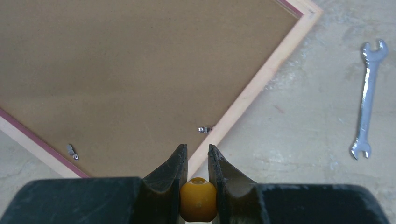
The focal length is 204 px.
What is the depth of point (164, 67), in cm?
23.6
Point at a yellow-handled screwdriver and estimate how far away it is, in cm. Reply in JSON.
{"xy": [198, 200], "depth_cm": 8.3}
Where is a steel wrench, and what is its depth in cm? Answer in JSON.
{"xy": [369, 98], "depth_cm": 23.1}
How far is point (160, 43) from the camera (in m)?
0.233
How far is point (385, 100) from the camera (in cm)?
23.0
